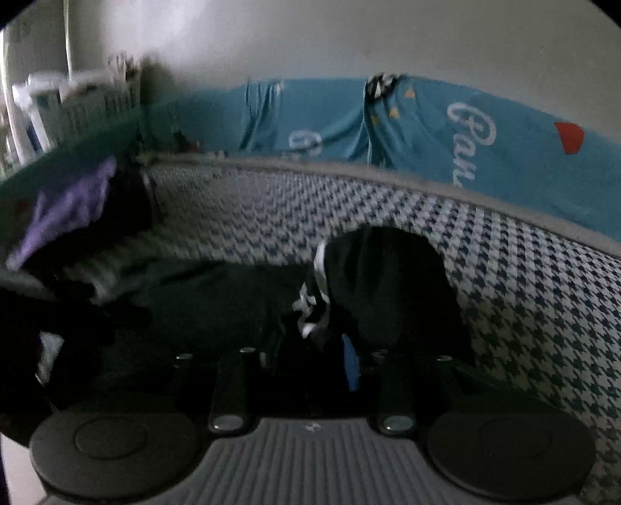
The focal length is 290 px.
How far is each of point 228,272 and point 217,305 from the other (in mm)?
50

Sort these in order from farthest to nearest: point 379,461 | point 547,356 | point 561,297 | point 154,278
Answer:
1. point 154,278
2. point 561,297
3. point 547,356
4. point 379,461

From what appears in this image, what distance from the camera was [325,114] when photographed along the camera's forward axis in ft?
1.532

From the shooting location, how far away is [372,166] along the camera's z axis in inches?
17.73

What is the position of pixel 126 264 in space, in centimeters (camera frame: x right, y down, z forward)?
(-23.8, -1.1, 32.5)

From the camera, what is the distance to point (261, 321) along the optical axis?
23.1 cm

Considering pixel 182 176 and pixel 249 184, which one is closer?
pixel 249 184

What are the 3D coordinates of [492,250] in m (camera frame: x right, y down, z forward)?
(0.203, -0.026, 0.289)

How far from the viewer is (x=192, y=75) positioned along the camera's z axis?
25.43 inches

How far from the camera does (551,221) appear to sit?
320 millimetres

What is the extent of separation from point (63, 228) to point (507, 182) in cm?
65.4

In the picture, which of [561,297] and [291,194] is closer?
[561,297]

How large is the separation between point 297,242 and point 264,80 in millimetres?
487

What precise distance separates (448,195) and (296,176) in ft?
0.805

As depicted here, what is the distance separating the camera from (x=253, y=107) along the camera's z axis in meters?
0.528

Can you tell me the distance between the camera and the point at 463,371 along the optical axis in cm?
7.7

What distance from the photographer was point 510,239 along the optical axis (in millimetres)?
302
